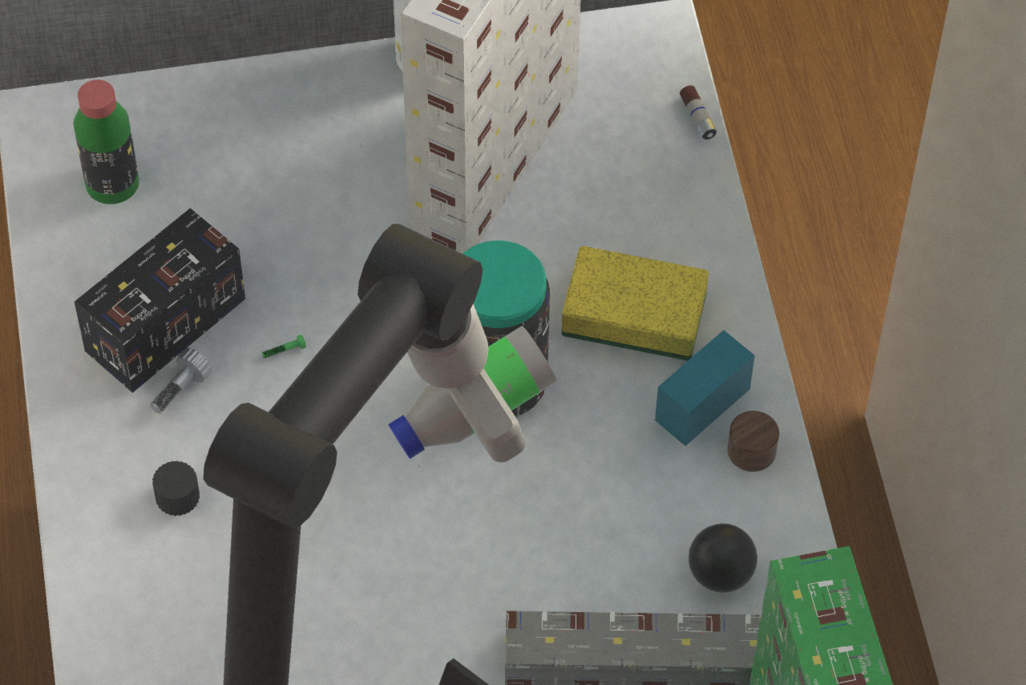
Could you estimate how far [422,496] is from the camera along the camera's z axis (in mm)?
2368

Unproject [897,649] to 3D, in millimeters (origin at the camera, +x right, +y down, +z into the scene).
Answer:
(410, 327, 3192)

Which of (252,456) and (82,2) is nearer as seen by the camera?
(252,456)

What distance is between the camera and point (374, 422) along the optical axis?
240.4 centimetres

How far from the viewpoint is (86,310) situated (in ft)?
7.777

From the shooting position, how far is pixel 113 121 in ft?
8.002

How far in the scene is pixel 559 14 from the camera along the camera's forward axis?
244.2 centimetres

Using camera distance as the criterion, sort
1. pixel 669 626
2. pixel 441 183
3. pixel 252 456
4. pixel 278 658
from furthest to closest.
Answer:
pixel 441 183 → pixel 669 626 → pixel 278 658 → pixel 252 456

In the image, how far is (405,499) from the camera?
236.7cm

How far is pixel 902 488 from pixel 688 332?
85.8 cm

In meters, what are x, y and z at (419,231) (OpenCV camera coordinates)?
(-0.078, -0.092, 2.486)

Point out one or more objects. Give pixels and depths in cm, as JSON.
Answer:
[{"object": "box", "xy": [160, 299], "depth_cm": 237.6}]

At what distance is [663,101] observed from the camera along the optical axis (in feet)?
8.460

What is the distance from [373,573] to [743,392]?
33.6 cm

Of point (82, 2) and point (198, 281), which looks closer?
point (198, 281)

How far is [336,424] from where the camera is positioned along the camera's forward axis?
186.8 centimetres

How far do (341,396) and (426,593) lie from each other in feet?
1.570

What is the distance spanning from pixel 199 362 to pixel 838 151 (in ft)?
4.357
